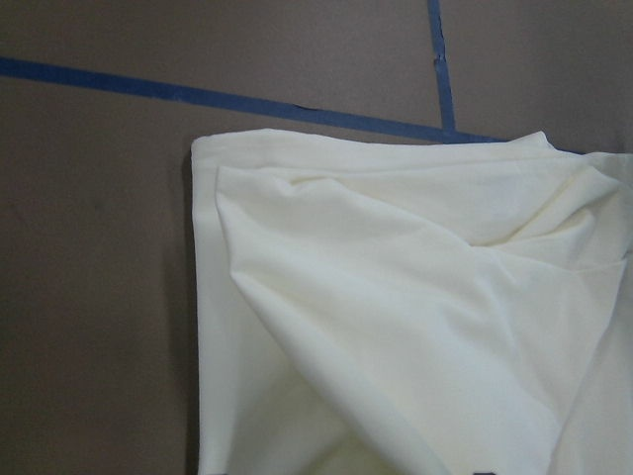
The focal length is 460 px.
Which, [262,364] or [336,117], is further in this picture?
[336,117]

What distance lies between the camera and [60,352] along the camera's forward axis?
0.194 metres

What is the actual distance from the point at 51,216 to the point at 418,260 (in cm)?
17.9

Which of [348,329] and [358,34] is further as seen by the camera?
[358,34]

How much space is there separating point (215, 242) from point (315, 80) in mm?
117

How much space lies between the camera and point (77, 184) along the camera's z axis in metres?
0.213

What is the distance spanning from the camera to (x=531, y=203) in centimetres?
28.5

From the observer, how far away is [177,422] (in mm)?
201

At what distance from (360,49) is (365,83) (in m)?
0.024

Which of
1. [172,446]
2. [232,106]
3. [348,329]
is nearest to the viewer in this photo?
[172,446]

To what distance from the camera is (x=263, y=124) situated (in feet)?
0.813

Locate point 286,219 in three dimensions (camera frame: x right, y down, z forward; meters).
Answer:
(-0.015, -0.010, 0.227)

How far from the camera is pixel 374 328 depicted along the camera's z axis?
227 mm

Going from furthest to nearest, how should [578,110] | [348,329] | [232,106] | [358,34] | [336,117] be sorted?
[578,110]
[358,34]
[336,117]
[232,106]
[348,329]

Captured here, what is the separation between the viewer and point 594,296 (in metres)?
0.288

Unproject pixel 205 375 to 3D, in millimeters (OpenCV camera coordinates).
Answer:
(-49, 60, 203)

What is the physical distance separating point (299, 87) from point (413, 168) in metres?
0.080

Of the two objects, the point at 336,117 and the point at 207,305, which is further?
the point at 336,117

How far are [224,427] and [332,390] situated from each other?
0.165 feet

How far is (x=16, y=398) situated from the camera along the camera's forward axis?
7.28 inches

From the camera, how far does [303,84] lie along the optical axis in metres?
0.264

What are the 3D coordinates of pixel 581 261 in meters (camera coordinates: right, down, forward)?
(0.168, 0.014, 0.293)

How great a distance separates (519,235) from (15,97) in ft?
0.917
